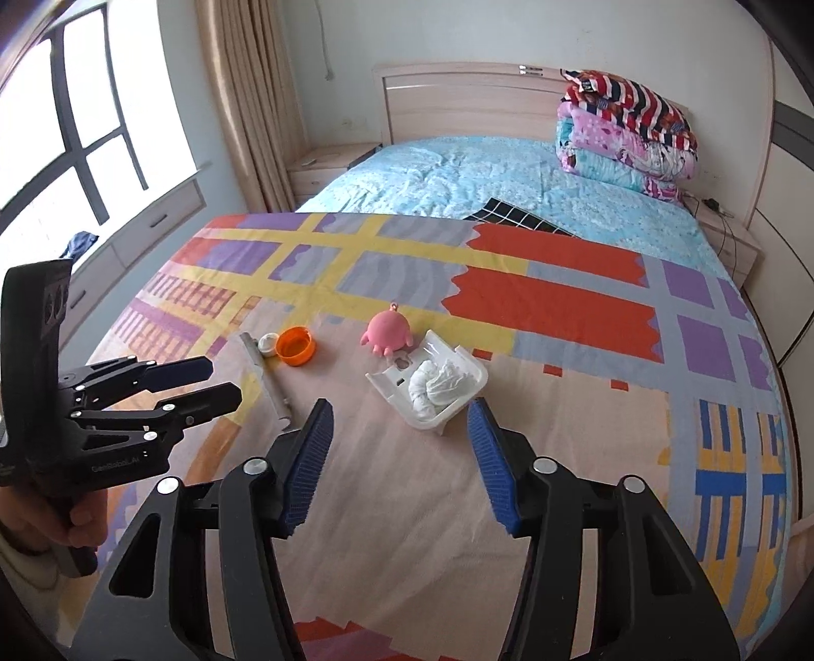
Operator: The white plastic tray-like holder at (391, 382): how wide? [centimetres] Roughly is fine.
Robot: 5 cm.
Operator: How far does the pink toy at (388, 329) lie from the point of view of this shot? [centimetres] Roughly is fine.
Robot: 21 cm.
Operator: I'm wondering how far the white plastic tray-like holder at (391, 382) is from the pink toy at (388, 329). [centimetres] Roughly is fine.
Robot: 4 cm.
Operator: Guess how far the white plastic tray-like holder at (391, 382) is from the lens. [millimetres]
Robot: 201 mm.
